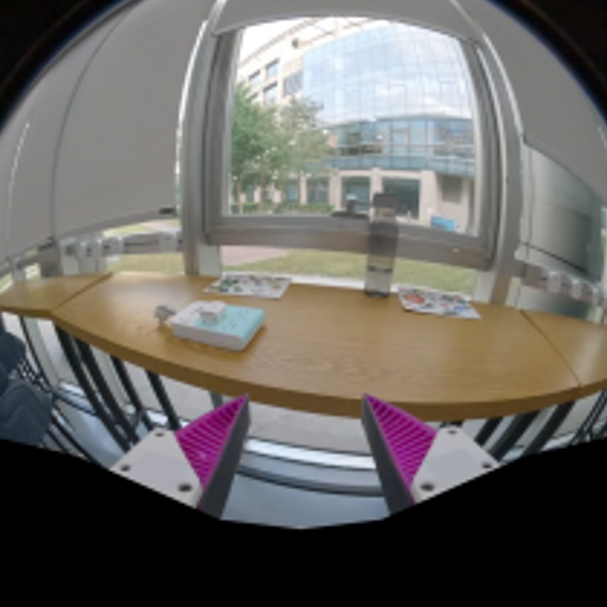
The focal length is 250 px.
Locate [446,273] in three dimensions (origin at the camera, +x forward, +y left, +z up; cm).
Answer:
(71.2, -45.7, 9.5)

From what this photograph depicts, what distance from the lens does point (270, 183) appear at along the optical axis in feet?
2.372

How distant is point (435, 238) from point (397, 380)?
0.491 m

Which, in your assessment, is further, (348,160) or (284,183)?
(284,183)

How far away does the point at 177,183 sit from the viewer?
64.9 cm

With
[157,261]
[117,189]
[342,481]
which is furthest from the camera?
[342,481]

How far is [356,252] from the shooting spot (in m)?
0.697

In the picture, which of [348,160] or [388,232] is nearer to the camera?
[388,232]

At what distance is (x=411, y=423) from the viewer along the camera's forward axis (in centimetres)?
10.7

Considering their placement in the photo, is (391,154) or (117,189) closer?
(391,154)

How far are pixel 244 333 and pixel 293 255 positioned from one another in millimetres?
483

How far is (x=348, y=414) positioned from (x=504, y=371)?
0.289 metres

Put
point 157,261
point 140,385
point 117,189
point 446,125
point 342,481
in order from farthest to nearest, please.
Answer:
1. point 140,385
2. point 342,481
3. point 157,261
4. point 117,189
5. point 446,125

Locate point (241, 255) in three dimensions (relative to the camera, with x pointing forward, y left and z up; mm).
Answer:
(860, 218, 167)

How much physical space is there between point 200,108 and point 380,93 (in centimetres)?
55.2

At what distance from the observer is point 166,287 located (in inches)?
25.79

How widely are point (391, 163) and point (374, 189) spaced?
0.326ft

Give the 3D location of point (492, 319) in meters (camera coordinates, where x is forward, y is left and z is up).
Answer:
(0.497, -0.472, -0.041)

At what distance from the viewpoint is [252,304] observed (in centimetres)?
55.9

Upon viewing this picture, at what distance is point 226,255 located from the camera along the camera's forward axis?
87.2 centimetres

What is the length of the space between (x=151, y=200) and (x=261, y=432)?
1.259m

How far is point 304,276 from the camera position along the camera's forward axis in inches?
33.18

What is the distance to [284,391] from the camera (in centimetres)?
31.8
